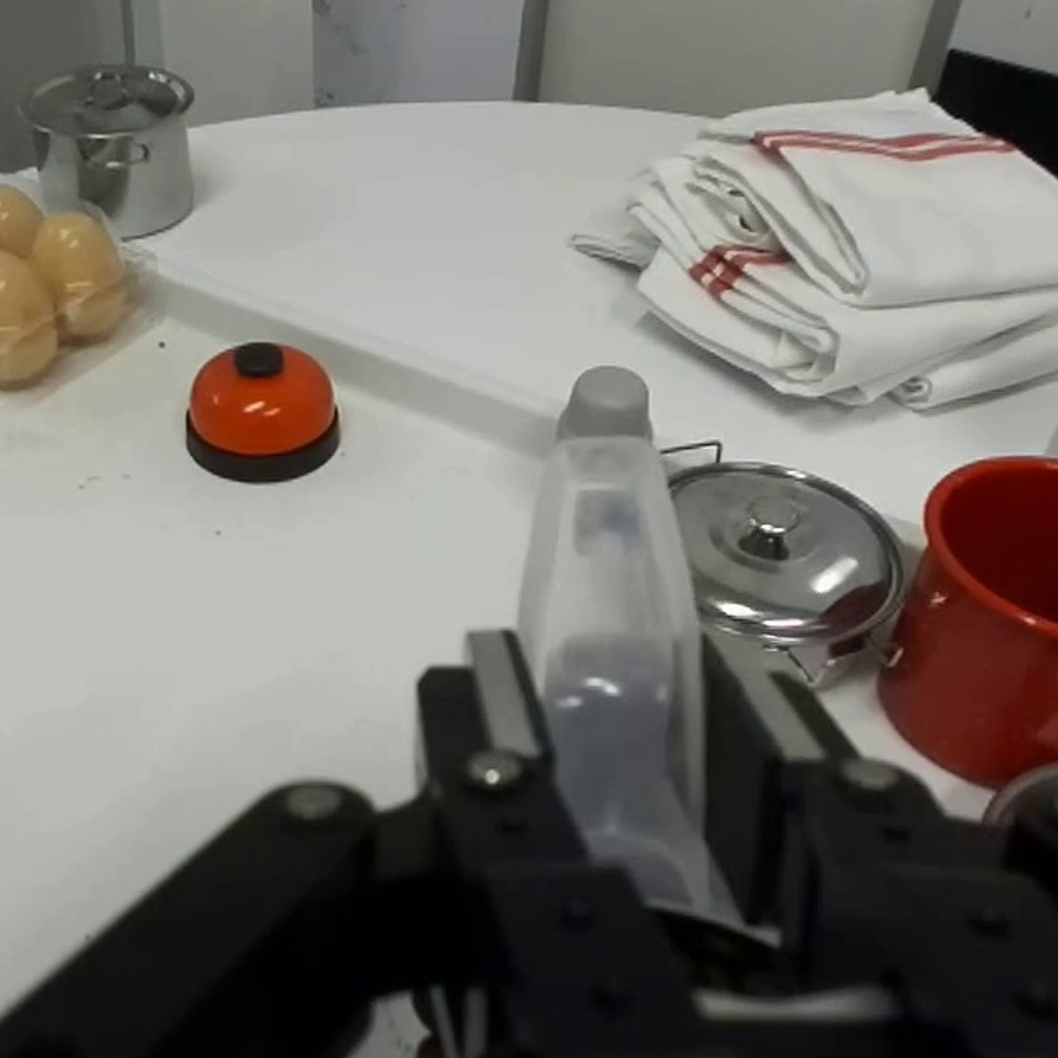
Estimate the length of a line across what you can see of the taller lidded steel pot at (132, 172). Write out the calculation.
Actual span ≈ 8.2 cm
Opposite edges: (41, 151), (189, 151)
Apparent span = 189 − 41 = 148 px
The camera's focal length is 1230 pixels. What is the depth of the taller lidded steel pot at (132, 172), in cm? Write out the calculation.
Distance from the camera = focal length × actual span / apparent span = 1230 × 8.2 / 148 = 68.1 cm
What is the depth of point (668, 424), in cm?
58.0
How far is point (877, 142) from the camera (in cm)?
62.1
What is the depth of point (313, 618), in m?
0.482
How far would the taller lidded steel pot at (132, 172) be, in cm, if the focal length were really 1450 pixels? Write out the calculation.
Distance from the camera = focal length × actual span / apparent span = 1450 × 8.2 / 148 = 80.3 cm
